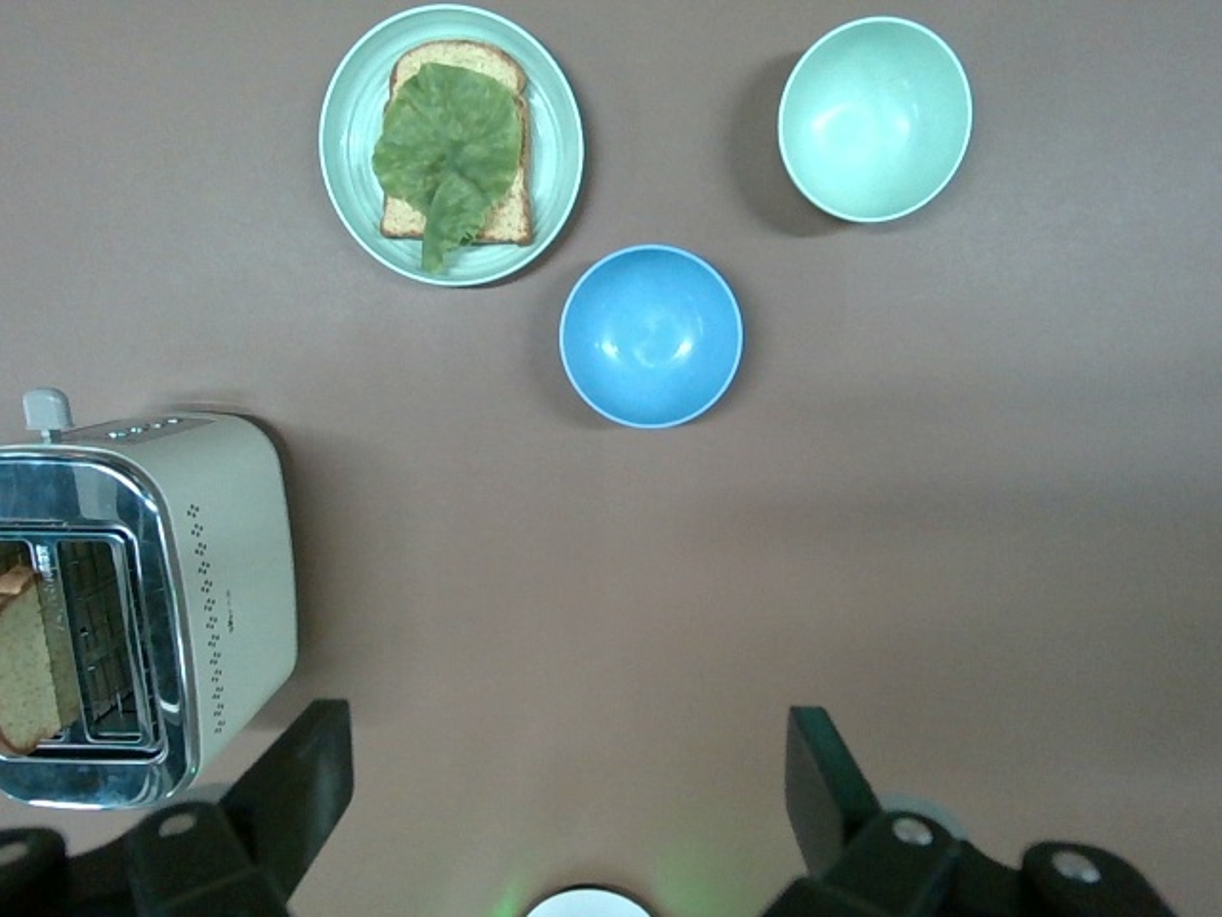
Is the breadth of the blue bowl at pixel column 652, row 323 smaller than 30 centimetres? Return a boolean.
true
